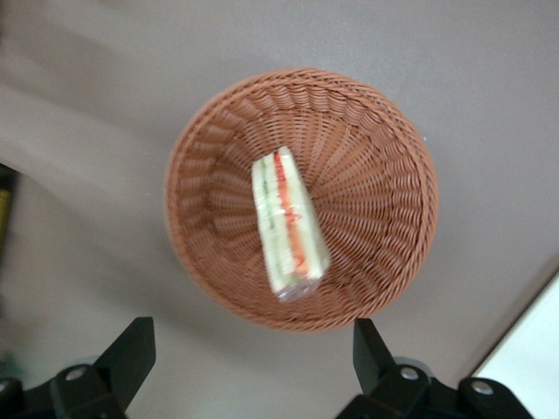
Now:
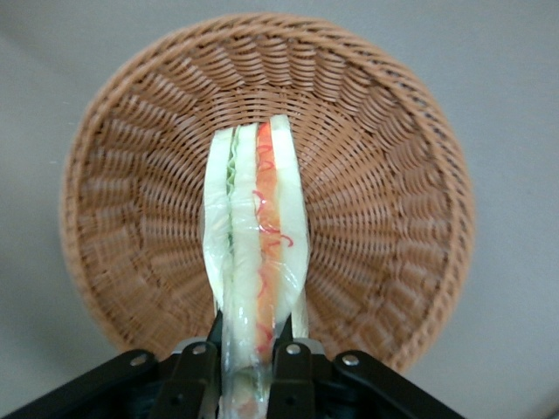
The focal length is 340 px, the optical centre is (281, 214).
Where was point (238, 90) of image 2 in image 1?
[260, 118]
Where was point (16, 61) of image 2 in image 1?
[111, 134]
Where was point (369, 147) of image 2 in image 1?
[358, 136]
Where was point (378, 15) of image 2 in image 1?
[344, 42]
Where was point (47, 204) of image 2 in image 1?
[150, 223]
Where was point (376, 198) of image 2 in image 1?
[369, 169]
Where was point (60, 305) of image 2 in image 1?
[173, 287]
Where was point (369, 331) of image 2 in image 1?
[384, 260]
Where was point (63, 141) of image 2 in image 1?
[151, 179]
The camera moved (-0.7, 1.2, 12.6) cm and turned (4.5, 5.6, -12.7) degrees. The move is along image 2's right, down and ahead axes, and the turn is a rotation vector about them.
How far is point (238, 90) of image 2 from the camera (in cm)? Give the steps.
In image 1: (260, 118)
Lens distortion: small
With the camera's turn undone = (260, 118) rotated by (-4.5, -5.6, 12.7) degrees = (246, 140)
Disparity in y = 140 - 90 = 50 px
Pixels from centre = 140 - 214 = -74 px
Depth = (focal length × move down - pixels from centre × move ahead) / disparity = (340 × 1.2 - (-74) × 12.6) / 50 = (408 - (-932.4)) / 50 = 1340.4 / 50 = 26.8 cm
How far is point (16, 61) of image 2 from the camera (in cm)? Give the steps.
In image 1: (111, 134)
Lens distortion: small
With the camera's turn undone = (111, 134) rotated by (-4.5, -5.6, 12.7) degrees = (92, 118)
Disparity in x = 92 - 16 = 76 px
Pixels from centre = 92 - 281 = -189 px
Depth = (focal length × move right - pixels from centre × move ahead) / disparity = (340 × (-0.7) - (-189) × 12.6) / 76 = (-238 - (-2381.4)) / 76 = 2143.4 / 76 = 28.2 cm
